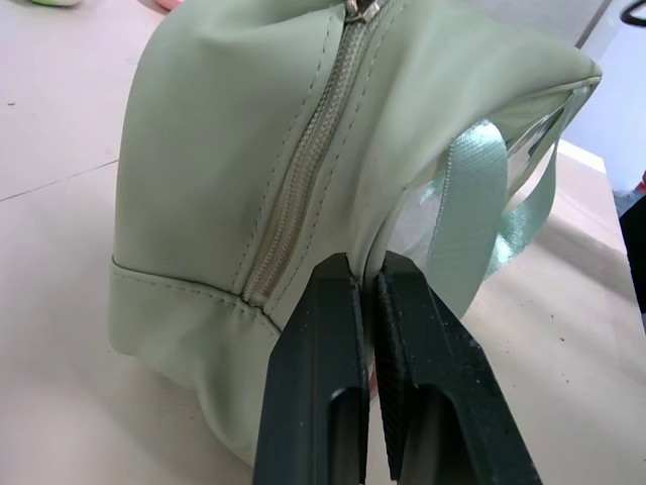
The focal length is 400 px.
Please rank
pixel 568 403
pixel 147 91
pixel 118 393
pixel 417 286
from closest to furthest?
pixel 417 286 → pixel 147 91 → pixel 118 393 → pixel 568 403

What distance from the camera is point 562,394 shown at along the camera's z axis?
22.9 cm

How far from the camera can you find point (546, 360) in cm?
24.7

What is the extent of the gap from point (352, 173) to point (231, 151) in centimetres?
3.3

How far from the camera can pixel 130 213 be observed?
11.9cm

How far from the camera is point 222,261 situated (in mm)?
117

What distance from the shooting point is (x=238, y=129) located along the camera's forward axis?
0.339 ft

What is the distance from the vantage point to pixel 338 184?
0.099 meters

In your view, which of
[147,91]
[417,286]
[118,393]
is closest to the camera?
[417,286]

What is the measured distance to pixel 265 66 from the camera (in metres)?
0.096

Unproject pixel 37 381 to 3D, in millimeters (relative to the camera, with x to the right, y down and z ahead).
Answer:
(-109, 52, 149)

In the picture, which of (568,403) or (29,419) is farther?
(568,403)

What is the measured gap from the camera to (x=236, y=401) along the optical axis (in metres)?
0.132

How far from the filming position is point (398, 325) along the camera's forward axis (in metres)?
0.066

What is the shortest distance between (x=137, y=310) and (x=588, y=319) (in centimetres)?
30.7

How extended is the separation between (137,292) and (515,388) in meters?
0.204

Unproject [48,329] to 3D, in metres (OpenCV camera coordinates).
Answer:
(-0.115, 0.036, 0.164)

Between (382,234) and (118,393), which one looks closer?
(382,234)

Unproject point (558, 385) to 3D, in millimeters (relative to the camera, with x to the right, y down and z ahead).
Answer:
(140, 84, 233)

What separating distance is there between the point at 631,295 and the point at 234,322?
0.362 m

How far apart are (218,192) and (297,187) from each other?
0.023 metres

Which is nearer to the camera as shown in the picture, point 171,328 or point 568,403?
point 171,328

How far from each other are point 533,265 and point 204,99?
30.6 centimetres
